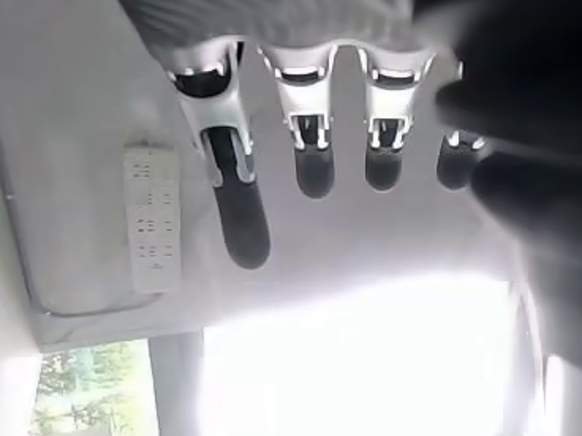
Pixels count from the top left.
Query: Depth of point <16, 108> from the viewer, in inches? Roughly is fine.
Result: approximately 29 inches
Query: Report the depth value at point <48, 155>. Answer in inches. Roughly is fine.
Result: approximately 30 inches
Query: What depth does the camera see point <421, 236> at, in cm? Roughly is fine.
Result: approximately 96 centimeters
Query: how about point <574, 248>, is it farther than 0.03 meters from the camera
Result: yes
